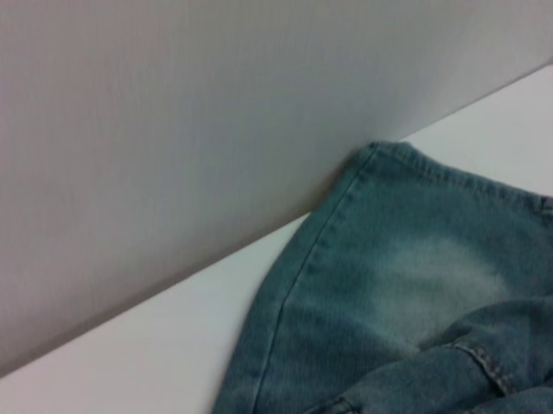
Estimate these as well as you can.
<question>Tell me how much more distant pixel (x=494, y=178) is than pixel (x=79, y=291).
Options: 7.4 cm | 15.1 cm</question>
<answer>15.1 cm</answer>
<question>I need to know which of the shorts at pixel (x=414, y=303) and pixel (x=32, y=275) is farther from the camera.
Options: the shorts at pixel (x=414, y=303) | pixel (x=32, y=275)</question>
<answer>the shorts at pixel (x=414, y=303)</answer>
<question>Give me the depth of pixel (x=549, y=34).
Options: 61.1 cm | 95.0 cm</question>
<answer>61.1 cm</answer>
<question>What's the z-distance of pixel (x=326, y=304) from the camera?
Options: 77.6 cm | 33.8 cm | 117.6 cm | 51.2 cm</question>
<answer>33.8 cm</answer>
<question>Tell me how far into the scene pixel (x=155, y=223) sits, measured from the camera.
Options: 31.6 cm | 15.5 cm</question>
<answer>31.6 cm</answer>
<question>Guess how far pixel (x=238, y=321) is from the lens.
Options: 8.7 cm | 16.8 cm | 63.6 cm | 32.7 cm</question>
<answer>32.7 cm</answer>
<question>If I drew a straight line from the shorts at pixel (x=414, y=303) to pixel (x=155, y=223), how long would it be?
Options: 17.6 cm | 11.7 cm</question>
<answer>17.6 cm</answer>
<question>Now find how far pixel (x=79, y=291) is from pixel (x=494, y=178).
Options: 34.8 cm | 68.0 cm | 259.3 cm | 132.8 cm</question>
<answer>34.8 cm</answer>
